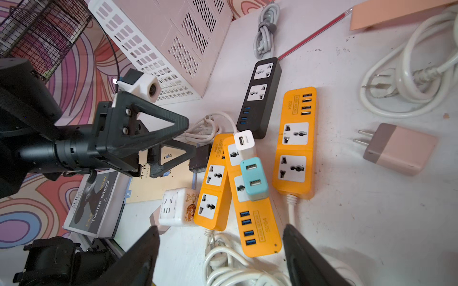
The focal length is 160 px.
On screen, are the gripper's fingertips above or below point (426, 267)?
Above.
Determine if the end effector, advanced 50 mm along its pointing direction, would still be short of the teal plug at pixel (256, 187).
Yes.
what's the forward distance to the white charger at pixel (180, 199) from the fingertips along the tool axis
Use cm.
14.0
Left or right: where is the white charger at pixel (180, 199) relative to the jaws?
left
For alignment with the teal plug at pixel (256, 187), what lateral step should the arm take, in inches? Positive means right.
1.5
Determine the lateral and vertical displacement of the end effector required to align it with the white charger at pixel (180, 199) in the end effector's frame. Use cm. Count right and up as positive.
(-7.2, -11.3)
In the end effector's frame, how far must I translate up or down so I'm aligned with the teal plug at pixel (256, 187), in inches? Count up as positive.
-1.4
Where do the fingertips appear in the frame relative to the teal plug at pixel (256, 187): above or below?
Below.
